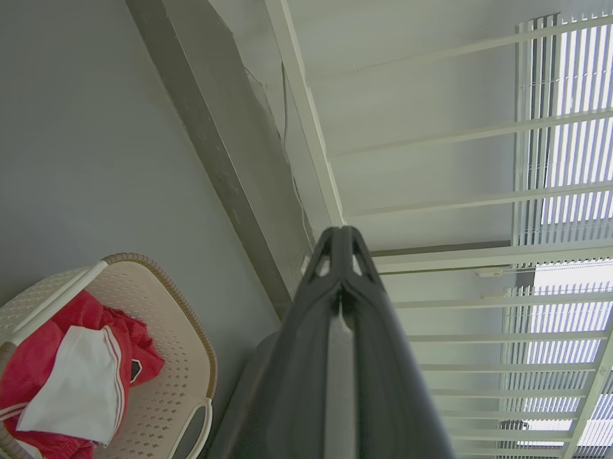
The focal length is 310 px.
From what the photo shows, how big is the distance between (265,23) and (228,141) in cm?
32.7

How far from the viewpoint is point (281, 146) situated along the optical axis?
3.312ft

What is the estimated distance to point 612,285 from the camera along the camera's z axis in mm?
918

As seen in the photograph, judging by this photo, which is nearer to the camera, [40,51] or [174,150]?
[40,51]

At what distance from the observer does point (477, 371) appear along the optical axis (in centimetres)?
118.7

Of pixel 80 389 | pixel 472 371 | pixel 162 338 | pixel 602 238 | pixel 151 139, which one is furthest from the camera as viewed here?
pixel 472 371

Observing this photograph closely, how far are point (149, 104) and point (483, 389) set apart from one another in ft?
5.035

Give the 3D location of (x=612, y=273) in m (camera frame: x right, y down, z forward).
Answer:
(0.971, 0.142, 0.902)

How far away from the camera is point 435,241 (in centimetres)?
104.9

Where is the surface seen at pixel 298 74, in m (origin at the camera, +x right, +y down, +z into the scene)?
(-0.018, -0.357, 0.709)

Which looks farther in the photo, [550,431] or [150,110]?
[550,431]

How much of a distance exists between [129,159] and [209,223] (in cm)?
23.1

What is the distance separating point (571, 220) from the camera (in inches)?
32.91

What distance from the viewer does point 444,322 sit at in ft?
3.714

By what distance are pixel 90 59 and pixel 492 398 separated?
65.47 inches

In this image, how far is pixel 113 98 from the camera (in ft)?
1.797

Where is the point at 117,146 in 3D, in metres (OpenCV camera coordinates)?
(-0.324, -0.144, 0.549)

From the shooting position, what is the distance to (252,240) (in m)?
0.857

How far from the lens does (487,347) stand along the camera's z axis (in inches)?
44.95

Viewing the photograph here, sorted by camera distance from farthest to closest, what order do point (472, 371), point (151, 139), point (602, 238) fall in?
point (472, 371)
point (602, 238)
point (151, 139)

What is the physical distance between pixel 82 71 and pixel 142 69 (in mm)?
130

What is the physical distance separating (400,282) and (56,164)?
3.543 ft

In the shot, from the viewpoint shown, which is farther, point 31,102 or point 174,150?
point 174,150
